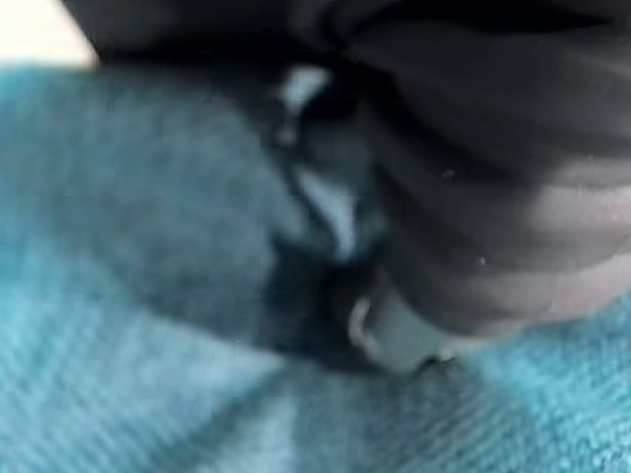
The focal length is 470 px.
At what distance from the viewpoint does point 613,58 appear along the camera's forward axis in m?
0.049

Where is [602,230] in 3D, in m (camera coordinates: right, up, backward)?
(0.035, 0.001, -0.058)

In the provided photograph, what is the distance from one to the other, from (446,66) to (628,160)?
0.023 meters

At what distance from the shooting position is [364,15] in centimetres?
6.4

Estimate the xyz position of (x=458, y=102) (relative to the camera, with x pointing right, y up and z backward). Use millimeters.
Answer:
(17, 16, -60)

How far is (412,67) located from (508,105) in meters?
0.013

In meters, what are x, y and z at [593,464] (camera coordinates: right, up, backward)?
(0.047, -0.039, -0.077)

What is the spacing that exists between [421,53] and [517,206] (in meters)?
0.022

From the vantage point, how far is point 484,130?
0.059m

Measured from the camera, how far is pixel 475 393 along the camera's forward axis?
85 mm

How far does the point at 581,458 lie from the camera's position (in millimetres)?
77

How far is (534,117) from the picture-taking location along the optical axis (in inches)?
2.14

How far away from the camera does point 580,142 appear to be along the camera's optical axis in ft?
0.178

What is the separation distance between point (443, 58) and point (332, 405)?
0.060m

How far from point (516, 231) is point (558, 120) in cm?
1.3

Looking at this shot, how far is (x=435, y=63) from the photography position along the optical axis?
0.059 meters

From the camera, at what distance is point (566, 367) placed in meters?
0.087
